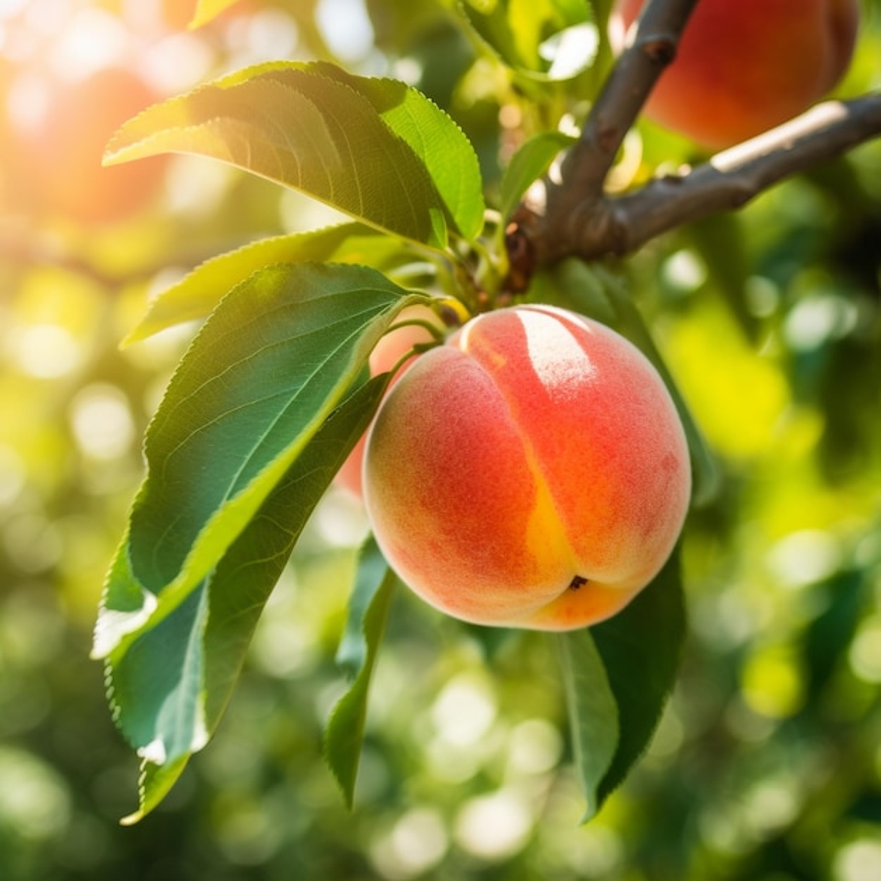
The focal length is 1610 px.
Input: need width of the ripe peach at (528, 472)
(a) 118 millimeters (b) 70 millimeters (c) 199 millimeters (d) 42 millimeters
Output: b
